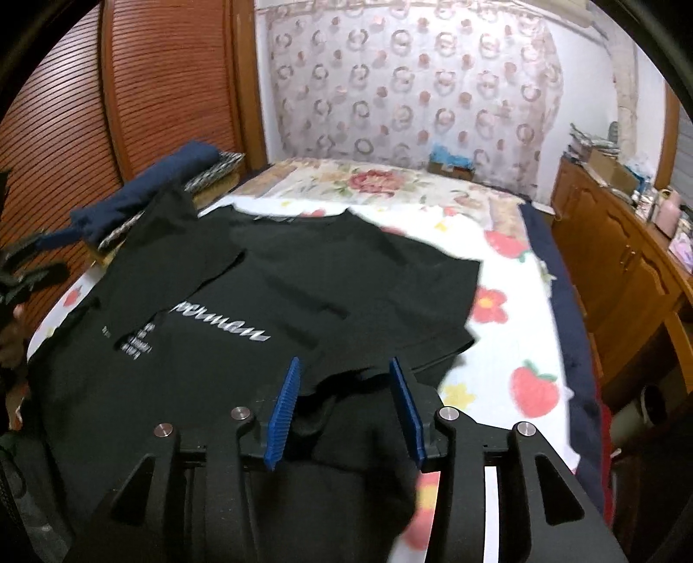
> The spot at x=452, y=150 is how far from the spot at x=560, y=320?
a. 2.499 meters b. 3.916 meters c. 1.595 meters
c
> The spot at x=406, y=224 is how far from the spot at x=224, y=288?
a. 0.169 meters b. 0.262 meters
b
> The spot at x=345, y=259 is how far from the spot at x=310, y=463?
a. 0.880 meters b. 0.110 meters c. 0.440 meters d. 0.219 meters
d
